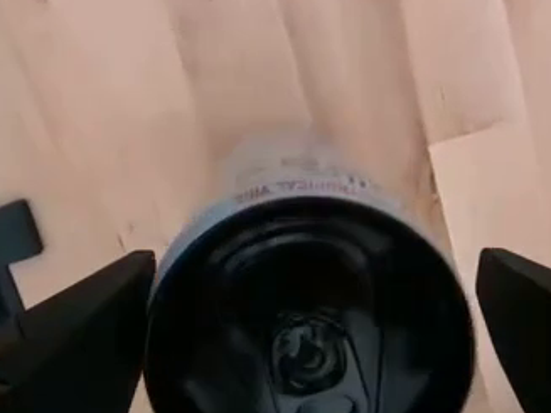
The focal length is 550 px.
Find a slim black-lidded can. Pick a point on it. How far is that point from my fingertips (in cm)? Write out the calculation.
Where the fingertips would meet: at (324, 268), depth ~ 10.9 cm
Slim black-lidded can: at (312, 346), depth ~ 8.9 cm
Ahead = object depth - fingertip depth = 8.9 - 10.9 = -2.0 cm
Right of the fingertips ~ -0.4 cm
Down from the fingertips ~ 0.9 cm
Total distance = sqrt(ahead**2 + right**2 + down**2) = sqrt((-2.0)**2 + (-0.4)**2 + 0.9**2) = 2.2 cm
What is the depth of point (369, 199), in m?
0.09
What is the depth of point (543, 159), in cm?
23.9
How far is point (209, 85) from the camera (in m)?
0.23
